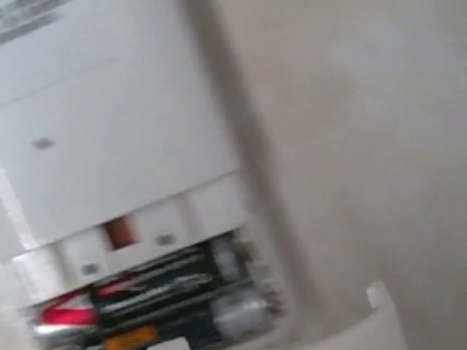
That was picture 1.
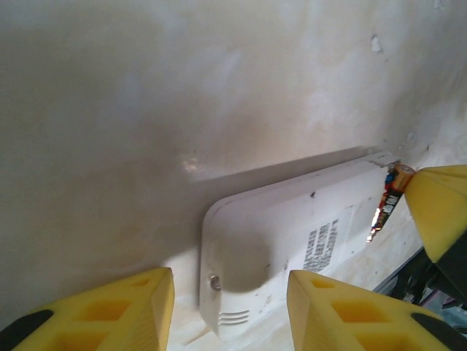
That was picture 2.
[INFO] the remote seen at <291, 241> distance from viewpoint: 9.9 cm
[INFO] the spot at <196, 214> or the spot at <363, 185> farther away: the spot at <363, 185>
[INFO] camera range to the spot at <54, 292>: 7.4 cm
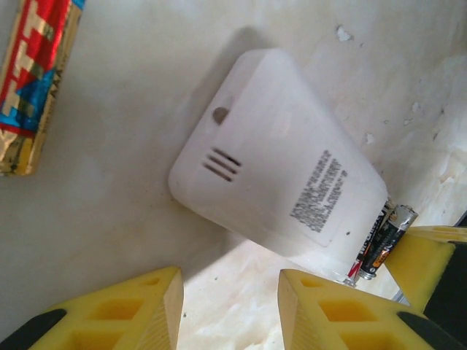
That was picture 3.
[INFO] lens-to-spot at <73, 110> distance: 6.7 cm
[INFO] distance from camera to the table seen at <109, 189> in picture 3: 7.6 cm
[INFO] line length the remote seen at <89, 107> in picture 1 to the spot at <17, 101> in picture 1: 1.3 cm
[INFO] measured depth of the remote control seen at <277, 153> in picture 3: 8.5 cm
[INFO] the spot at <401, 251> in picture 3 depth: 14.0 cm
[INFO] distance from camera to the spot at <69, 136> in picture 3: 6.7 cm
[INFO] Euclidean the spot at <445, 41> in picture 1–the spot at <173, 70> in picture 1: 5.7 cm
